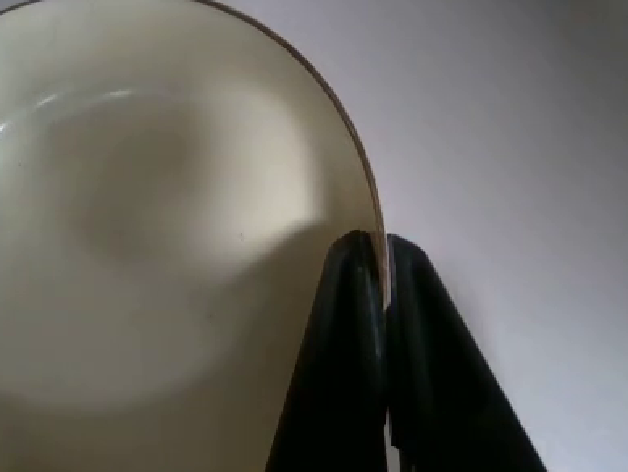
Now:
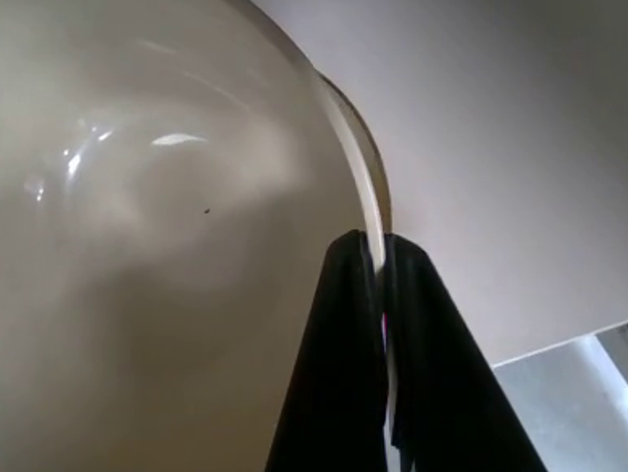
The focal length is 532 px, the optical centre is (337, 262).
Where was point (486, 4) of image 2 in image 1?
out of view
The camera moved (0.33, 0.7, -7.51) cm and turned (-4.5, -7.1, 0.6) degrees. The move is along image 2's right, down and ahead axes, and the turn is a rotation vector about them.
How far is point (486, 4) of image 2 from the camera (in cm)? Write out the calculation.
In image 1: out of view, so can't triangulate
Depth ≈ 20.8 cm
